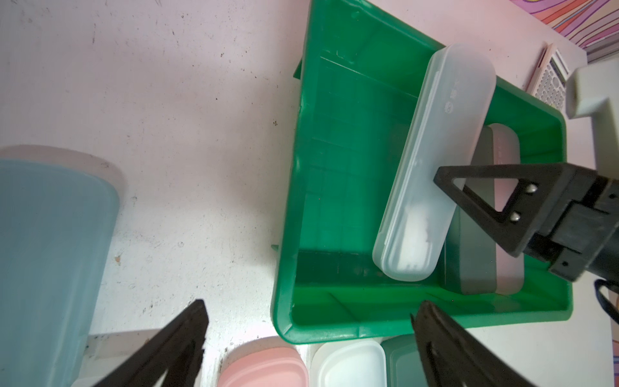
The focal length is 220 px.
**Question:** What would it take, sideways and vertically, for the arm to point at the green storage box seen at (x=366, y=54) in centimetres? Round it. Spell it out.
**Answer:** right by six centimetres, then up by ten centimetres

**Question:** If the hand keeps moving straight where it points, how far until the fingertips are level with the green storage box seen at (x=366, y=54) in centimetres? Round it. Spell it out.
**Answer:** nineteen centimetres

